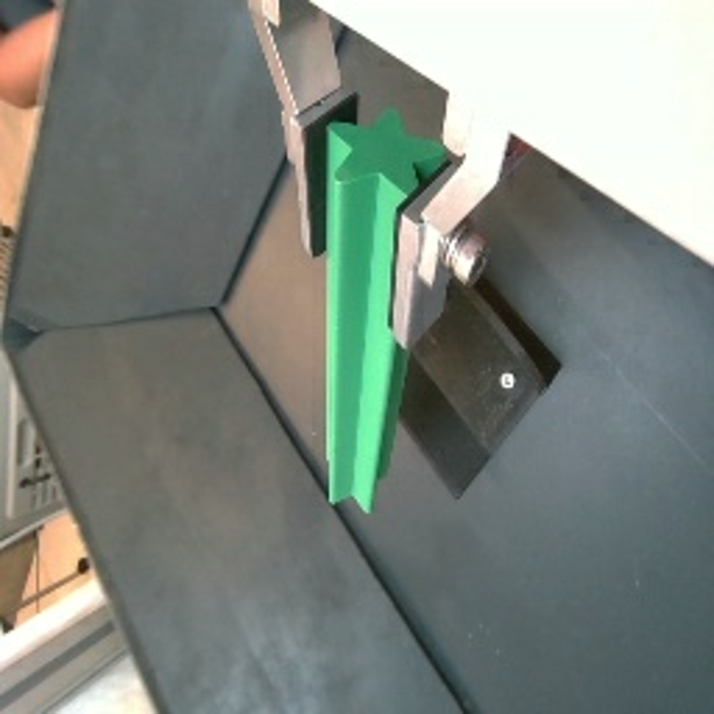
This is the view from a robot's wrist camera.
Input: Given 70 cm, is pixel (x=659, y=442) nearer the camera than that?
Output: Yes
